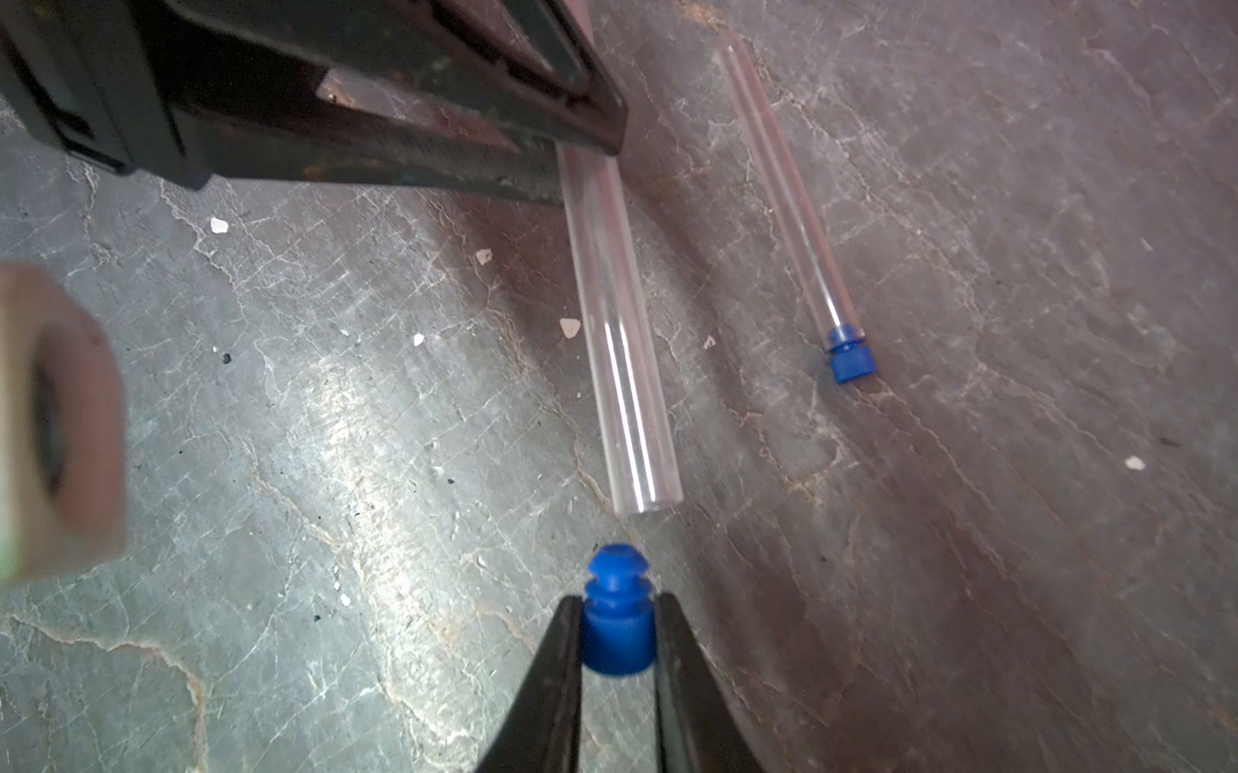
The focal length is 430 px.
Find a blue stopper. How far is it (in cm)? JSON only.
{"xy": [616, 623], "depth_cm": 8.7}
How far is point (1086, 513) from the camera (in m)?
0.178
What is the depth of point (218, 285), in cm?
18.8
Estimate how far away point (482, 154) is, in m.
0.105
